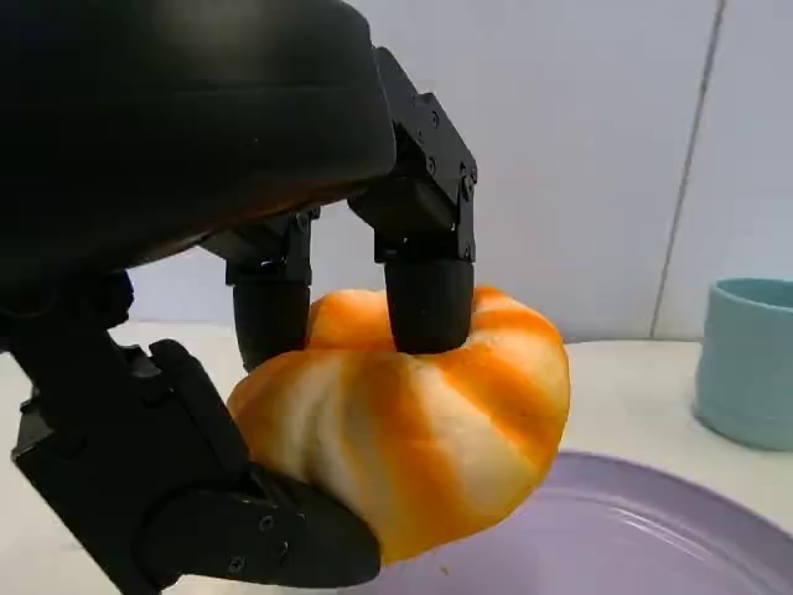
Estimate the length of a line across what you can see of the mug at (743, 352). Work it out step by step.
True size ≈ 12.0 cm
Opposite edges: (743, 279), (743, 443)
Size in pixels = 443 - 279 = 164 px
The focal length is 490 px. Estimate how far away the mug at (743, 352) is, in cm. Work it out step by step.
Depth = focal length × true size / size in pixels = 490 × 12.0 / 164 = 35.9 cm
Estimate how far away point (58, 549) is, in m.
0.241
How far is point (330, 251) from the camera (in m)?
0.512
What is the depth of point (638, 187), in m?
0.461
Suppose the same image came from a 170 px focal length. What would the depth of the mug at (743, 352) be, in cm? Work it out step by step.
Depth = focal length × true size / size in pixels = 170 × 12.0 / 164 = 12.4 cm
